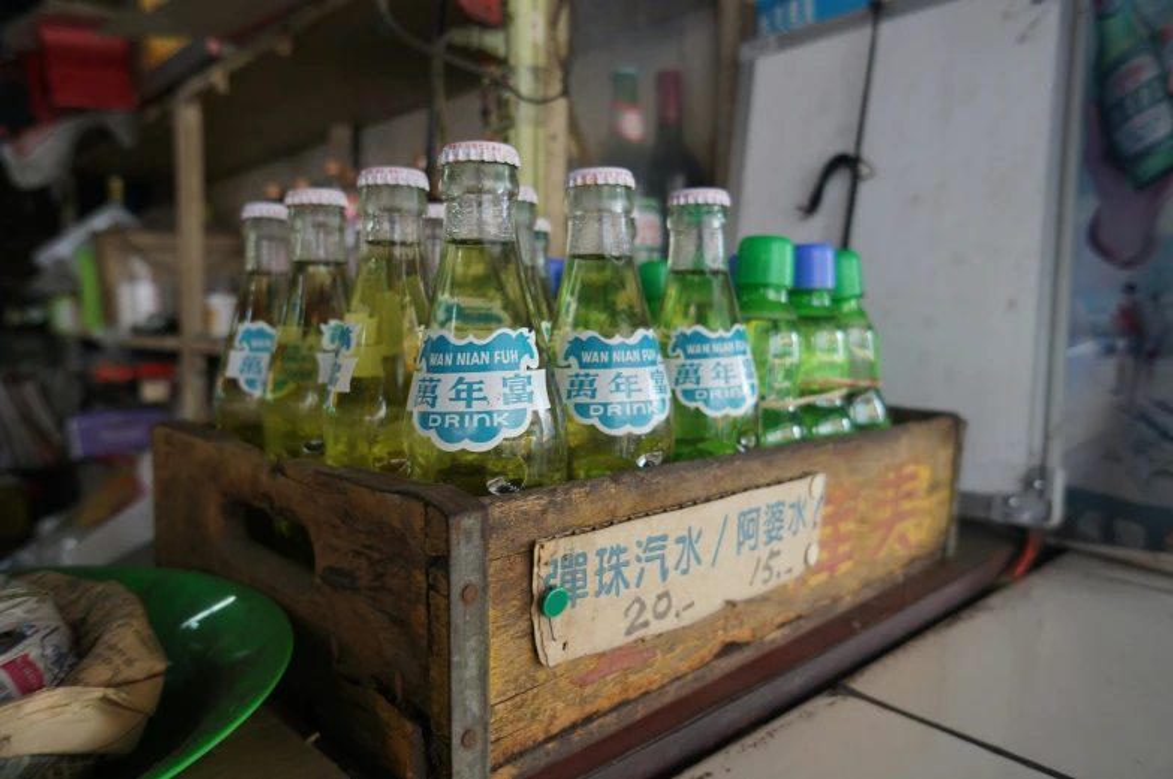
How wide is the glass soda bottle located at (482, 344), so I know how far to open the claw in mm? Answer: 52 mm
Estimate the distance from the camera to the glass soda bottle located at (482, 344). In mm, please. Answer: 351 mm
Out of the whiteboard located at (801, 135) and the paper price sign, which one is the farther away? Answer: the whiteboard
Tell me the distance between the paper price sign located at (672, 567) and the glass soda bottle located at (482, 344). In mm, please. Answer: 136 mm
